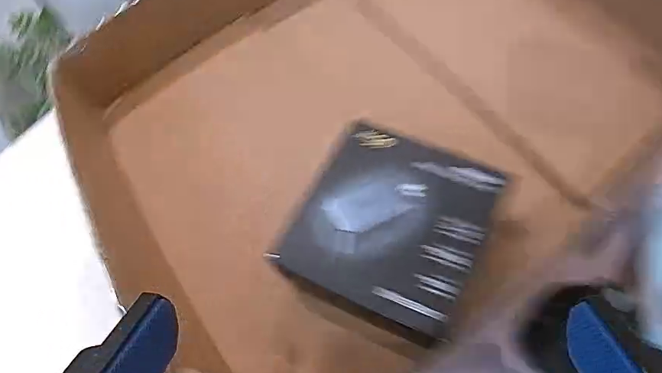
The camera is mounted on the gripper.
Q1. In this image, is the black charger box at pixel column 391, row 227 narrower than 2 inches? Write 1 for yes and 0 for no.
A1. 0

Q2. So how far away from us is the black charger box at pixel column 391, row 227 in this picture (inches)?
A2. About 9.4 inches.

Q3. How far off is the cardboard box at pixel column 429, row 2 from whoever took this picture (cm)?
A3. About 38.8 centimeters.

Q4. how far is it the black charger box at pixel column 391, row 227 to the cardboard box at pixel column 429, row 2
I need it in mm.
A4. About 228 millimeters.

